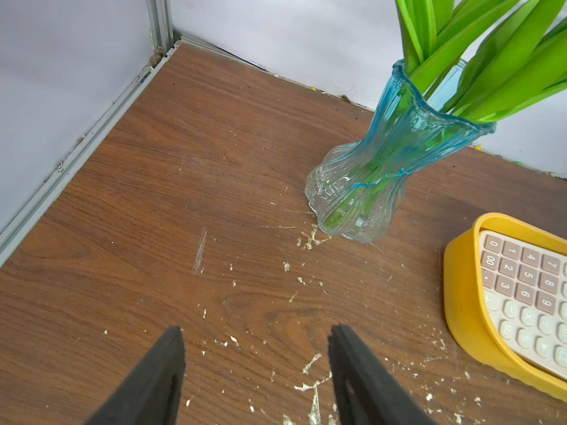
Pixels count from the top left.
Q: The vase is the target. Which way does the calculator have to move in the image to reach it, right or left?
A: left
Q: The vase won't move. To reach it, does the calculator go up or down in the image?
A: up
